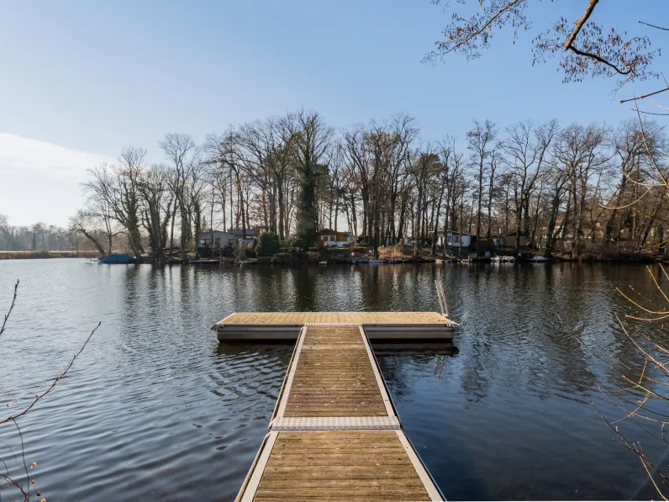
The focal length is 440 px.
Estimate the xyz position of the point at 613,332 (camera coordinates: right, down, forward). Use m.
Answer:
(10.44, 3.05, 16.04)

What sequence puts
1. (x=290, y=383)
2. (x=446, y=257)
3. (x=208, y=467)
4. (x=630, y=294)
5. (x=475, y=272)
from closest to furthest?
(x=208, y=467) → (x=290, y=383) → (x=630, y=294) → (x=475, y=272) → (x=446, y=257)

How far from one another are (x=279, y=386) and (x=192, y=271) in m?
39.4

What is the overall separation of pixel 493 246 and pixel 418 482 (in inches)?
2549

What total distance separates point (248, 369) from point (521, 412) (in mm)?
7249

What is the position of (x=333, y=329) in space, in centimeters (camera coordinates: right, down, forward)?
(-4, 260, 1453)

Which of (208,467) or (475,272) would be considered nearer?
(208,467)

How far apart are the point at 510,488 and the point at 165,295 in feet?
83.6

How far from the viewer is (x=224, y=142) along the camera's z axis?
59.9 m

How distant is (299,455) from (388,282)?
27426 millimetres

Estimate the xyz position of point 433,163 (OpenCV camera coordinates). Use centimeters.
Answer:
(1372, -1213, 6028)

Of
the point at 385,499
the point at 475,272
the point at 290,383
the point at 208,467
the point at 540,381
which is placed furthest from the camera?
the point at 475,272

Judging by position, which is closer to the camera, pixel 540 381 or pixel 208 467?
pixel 208 467

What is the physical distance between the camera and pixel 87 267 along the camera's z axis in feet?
186

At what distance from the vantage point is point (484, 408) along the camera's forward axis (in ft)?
31.2

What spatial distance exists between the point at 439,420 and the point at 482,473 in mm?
2053

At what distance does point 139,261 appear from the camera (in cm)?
6626

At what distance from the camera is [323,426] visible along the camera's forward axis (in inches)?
281

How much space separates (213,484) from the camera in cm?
674

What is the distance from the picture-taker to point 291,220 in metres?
65.8

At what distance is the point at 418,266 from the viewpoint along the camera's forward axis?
51.3 metres

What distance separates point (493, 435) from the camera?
8.16 meters

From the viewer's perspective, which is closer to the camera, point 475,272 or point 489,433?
point 489,433
